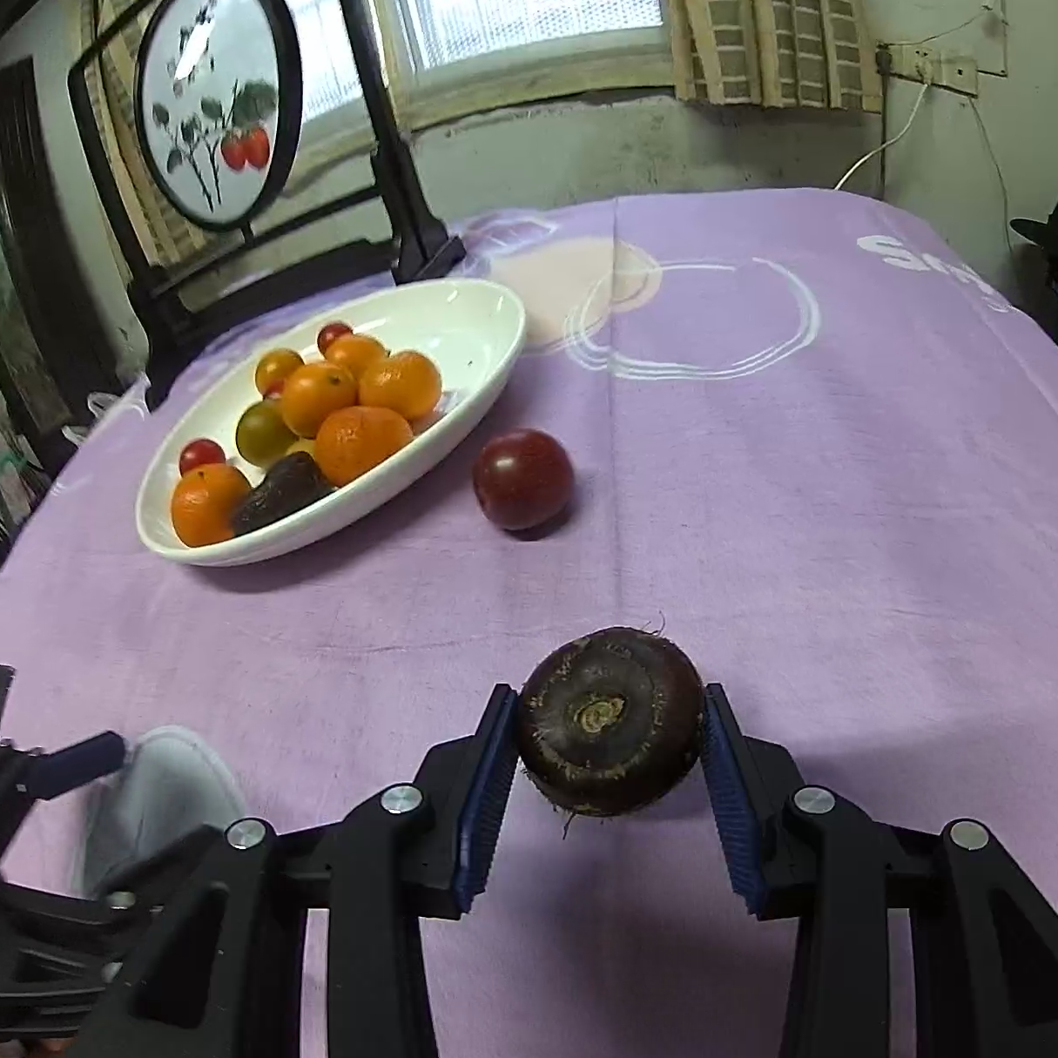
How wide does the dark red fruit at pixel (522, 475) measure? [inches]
1.4in
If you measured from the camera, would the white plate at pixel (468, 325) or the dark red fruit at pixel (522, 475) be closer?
The dark red fruit
